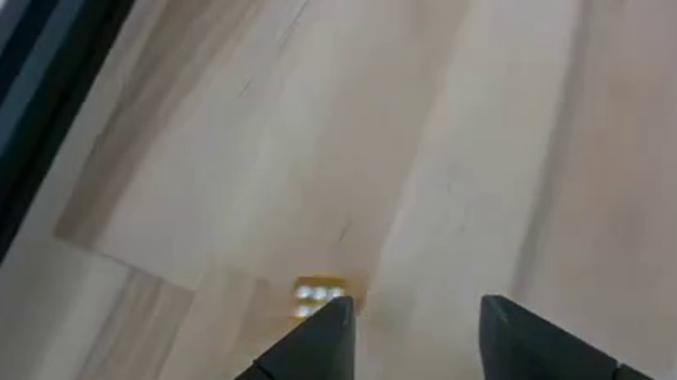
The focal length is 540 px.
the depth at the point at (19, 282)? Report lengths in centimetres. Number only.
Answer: 15.4
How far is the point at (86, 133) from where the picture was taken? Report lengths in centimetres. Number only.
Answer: 16.5
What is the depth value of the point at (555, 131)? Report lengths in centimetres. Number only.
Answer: 16.1
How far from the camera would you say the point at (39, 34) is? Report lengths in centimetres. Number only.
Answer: 15.7
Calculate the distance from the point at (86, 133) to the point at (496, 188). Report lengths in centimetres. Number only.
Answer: 12.2
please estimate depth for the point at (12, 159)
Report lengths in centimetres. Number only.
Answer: 15.3
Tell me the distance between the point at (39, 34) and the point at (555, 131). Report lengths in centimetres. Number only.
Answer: 15.0
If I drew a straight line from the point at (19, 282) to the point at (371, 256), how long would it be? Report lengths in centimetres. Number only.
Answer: 9.8
